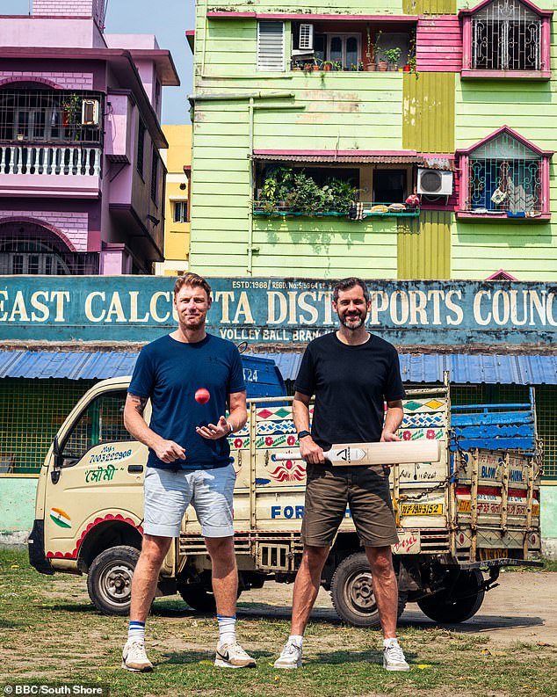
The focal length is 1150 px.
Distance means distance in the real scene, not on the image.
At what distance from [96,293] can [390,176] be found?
7.12 metres

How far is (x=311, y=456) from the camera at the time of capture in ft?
22.2

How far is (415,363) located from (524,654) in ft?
32.3

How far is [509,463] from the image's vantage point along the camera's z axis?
10523 millimetres

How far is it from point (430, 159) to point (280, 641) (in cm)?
1521

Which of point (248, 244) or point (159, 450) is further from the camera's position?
point (248, 244)

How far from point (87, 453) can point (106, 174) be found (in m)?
14.9

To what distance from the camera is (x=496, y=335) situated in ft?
59.4

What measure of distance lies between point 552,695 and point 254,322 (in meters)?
12.7

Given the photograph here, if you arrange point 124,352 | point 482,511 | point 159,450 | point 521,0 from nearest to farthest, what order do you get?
point 159,450 < point 482,511 < point 124,352 < point 521,0

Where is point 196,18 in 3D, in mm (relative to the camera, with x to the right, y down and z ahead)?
(-1636, -6579, 22891)

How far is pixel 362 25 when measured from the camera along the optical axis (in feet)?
76.1

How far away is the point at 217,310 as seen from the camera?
60.8 feet

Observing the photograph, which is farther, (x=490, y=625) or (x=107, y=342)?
(x=107, y=342)

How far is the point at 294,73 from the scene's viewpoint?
74.7 ft

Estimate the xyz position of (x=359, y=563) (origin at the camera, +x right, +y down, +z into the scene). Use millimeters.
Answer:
(701, 1857, 9914)

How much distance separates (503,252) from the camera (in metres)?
22.4

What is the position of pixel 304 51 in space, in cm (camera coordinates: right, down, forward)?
(52, -592, 2291)

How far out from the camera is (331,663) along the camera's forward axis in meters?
7.04

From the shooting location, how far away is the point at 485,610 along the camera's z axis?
39.7 ft

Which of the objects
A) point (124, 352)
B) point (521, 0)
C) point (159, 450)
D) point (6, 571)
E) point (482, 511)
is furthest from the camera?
point (521, 0)

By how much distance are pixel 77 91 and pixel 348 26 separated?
5.80 m
